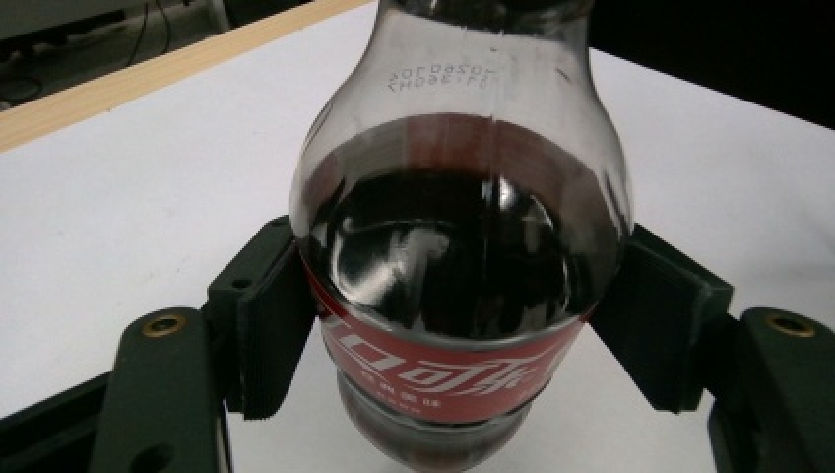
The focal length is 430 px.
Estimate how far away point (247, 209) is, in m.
0.28
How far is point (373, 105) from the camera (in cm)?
7.2
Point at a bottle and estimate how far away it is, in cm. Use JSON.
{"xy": [461, 213], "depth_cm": 7.0}
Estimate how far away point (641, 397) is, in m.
0.21
